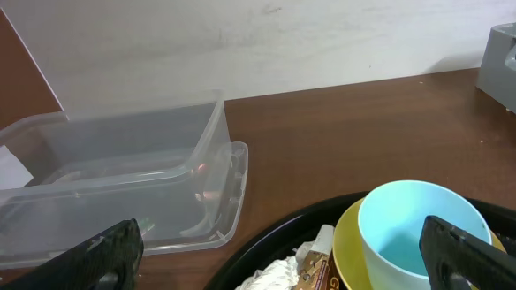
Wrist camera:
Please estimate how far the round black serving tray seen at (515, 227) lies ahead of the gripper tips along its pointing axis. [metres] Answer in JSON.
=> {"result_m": 0.122}
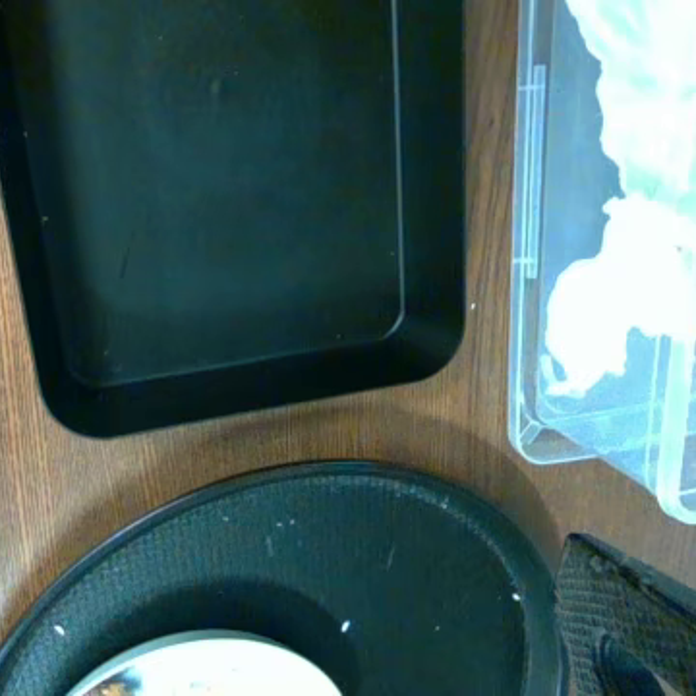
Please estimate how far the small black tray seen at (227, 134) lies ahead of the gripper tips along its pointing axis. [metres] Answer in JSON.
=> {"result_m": 0.222}
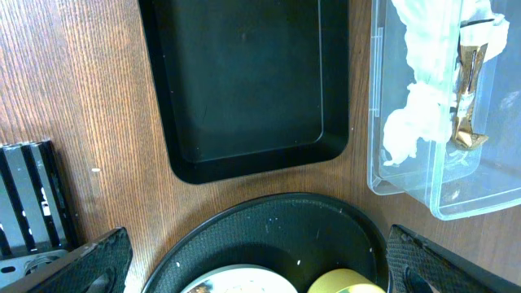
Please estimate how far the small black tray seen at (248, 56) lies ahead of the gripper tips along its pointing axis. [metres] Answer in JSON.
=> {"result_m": 0.222}
